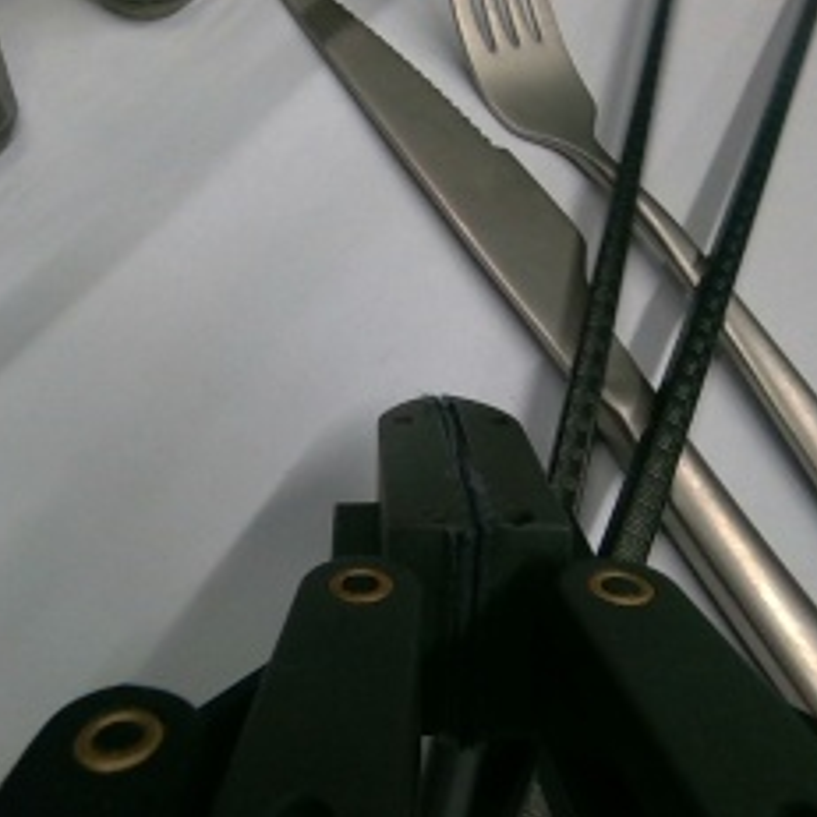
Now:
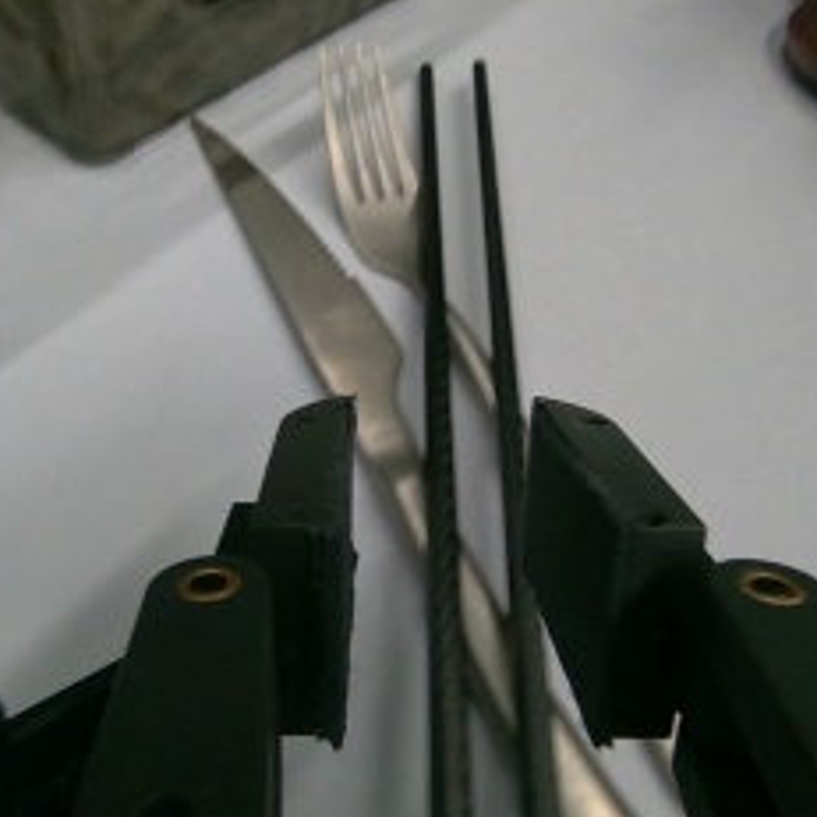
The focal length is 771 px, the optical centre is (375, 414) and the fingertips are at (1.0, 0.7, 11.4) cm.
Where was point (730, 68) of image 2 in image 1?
out of view
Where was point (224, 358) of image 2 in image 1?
[364, 262]
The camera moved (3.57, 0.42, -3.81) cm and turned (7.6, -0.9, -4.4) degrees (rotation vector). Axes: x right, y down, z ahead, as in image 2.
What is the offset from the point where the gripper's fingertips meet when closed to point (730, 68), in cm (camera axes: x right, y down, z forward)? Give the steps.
Same point in image 1: out of view, so can't triangulate
Estimated depth: about 28.2 cm
Right of the camera: about 13.1 cm
Down from the camera: about -12.8 cm
Offset = (right, down, depth) - fingertips = (13.1, -12.8, 28.2) - (1.0, 0.7, 11.4) = (12.1, -13.5, 16.8) cm
Would the fingertips close on that exact spot? no
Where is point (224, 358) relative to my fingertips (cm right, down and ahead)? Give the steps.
Same point in image 1: (364, 262)
Lens distortion: small
Corrected for the turn = (364, 262) rotated by (-7.6, 0.9, 4.4) degrees = (384, 366)
Shift in x = 384 - 224 = 160 px
Pixels from centre = 384 - 375 = 9 px
Depth = (focal length * move right - pixels from centre * move ahead) / shift = (771 * 3.57 - 9 * (-3.81)) / 160 = (2752.47 - (-34.29)) / 160 = 2786.76 / 160 = 17.4 cm
Right of the camera = (x - centre x) * depth / focal length = (224 - 375) * 17.4 / 771 = -3.4 cm
Down from the camera = (y - centre y) * depth / focal length = (358 - 414) * 17.4 / 771 = -1.3 cm
Offset = (right, down, depth) - fingertips = (-3.4, -1.3, 17.4) - (1.0, 0.7, 11.4) = (-4.4, -2.0, 6.0) cm
Would the fingertips close on that exact spot? no
